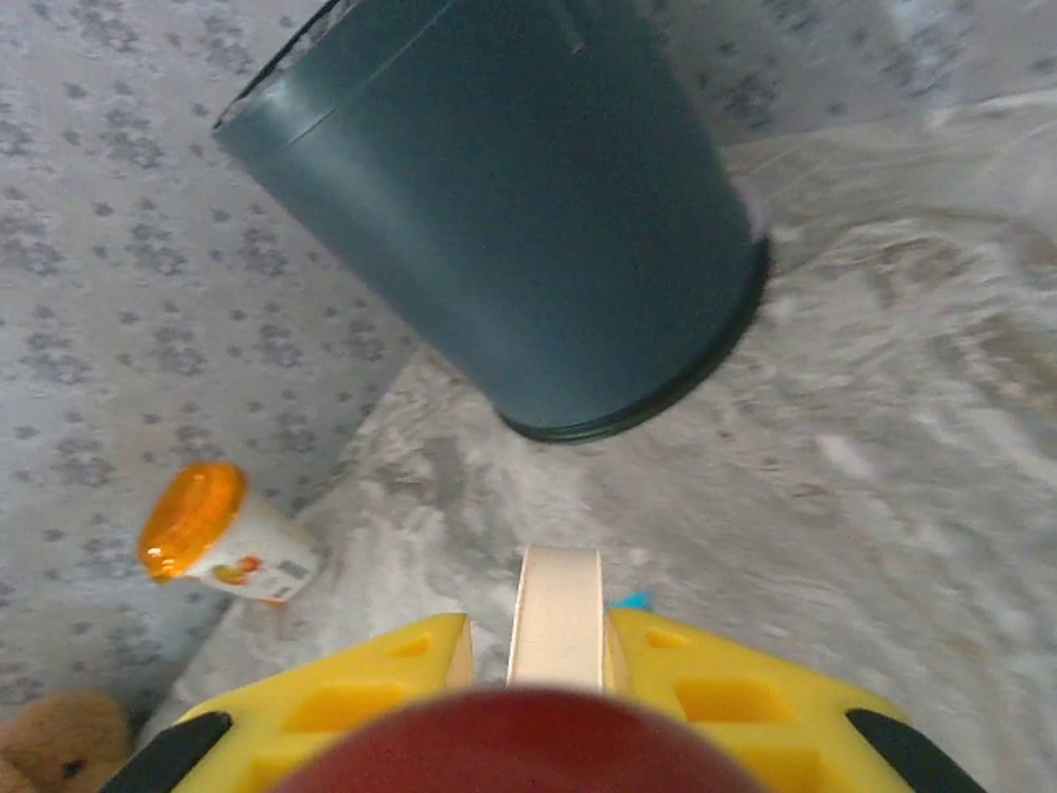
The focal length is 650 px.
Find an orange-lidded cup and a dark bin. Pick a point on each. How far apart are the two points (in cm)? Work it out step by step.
Orange-lidded cup: pixel (215, 537), depth ≈ 44.9 cm
Dark bin: pixel (496, 199), depth ≈ 30.5 cm
Gap across the image ≈ 28.1 cm
Depth gap = 44.9 - 30.5 = 14.4 cm
Straight-line distance = √(gap across the image² + depth gap²) = √(28.1² + 14.4²) = 31.6 cm
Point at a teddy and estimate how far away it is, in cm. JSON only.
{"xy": [50, 744], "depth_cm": 46.4}
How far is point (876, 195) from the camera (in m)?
0.392
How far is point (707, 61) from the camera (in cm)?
46.8
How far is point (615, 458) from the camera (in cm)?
39.5
